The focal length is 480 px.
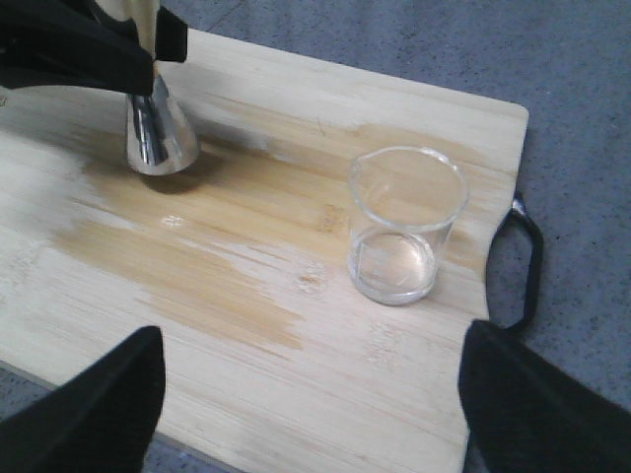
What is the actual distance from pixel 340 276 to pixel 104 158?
16.2cm

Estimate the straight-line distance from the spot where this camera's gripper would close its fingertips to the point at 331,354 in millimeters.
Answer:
98

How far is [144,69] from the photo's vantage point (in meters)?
0.211

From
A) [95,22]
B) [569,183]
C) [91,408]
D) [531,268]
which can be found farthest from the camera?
[569,183]

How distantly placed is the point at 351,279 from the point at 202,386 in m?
0.083

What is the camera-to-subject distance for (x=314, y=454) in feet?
0.607

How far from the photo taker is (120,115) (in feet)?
1.040

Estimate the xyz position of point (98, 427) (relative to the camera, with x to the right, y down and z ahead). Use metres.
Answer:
(-0.036, 0.032, 0.078)

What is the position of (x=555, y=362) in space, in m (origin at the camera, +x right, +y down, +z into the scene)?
(0.112, 0.064, 0.231)

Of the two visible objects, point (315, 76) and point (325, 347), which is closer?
point (325, 347)

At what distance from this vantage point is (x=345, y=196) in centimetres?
27.6

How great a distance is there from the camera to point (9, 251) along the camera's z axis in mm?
244

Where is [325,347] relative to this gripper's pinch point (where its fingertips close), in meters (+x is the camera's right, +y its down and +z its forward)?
(0.002, 0.022, 0.096)

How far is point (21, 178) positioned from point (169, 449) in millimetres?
178

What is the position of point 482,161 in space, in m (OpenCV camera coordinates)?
(0.100, -0.040, 0.297)

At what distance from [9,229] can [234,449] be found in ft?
0.550

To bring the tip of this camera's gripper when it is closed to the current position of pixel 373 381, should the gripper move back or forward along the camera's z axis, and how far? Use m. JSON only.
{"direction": "forward", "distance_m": 0.087}

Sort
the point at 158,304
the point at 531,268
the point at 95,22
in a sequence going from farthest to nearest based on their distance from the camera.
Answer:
the point at 531,268
the point at 158,304
the point at 95,22

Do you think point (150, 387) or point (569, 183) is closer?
point (150, 387)

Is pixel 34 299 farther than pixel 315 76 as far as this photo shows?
No

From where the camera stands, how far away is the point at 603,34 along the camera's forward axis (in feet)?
1.436

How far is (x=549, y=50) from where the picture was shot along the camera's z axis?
1.373 ft

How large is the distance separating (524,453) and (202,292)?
17.2cm

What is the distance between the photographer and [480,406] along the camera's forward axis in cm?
10.4

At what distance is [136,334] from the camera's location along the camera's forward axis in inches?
4.23

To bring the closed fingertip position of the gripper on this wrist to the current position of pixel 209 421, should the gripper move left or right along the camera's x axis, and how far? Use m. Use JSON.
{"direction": "left", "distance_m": 0.044}

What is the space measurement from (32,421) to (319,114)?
10.82 inches
